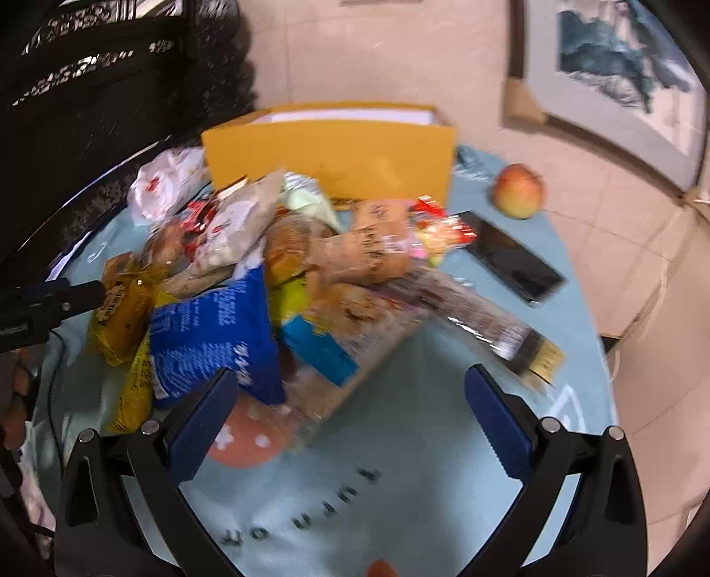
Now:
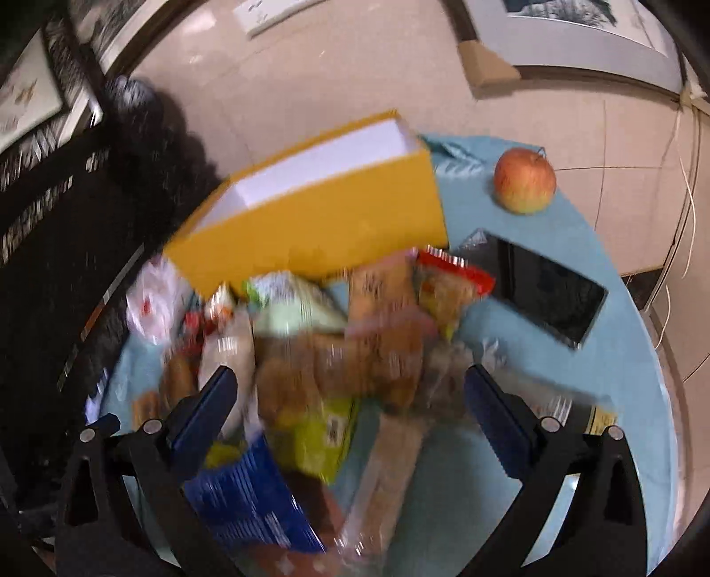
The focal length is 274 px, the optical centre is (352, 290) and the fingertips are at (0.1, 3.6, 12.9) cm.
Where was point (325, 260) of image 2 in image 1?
[341, 186]
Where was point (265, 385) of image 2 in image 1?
[276, 233]
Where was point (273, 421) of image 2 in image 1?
[269, 267]
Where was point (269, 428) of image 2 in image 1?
[265, 269]
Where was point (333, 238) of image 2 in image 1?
[356, 167]
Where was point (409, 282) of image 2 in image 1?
[407, 217]
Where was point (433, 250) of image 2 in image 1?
[432, 202]
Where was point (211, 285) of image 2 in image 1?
[231, 176]
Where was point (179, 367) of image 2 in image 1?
[174, 231]
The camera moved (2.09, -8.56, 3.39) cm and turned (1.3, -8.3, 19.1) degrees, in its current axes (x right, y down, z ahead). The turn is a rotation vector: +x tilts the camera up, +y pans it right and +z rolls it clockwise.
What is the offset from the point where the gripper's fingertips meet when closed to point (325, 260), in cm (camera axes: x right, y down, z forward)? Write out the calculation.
Match in image 1: (341, 186)
Lens distortion: too large to triangulate
Depth ≈ 27.9 cm
Right of the camera = (x − centre x) × depth / focal length = (325 − 352) × 27.9 / 274 = -2.7 cm
Down from the camera = (y − centre y) × depth / focal length = (260 − 290) × 27.9 / 274 = -3.1 cm
Offset = (right, down, depth) − fingertips = (-2.7, -3.1, 27.9) − (0.1, 3.6, 12.9) = (-2.8, -6.7, 15.0) cm
Would closing now pinch that exact spot? no
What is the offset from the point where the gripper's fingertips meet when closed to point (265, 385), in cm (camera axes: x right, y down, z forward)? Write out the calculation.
Match in image 1: (276, 233)
Lens distortion: too large to triangulate
Depth ≈ 17.1 cm
Right of the camera ≈ -5.9 cm
Down from the camera ≈ 6.5 cm
Offset = (right, down, depth) − fingertips = (-5.9, 6.5, 17.1) − (0.1, 3.6, 12.9) = (-6.0, 2.9, 4.2) cm
Would closing now pinch that exact spot? no
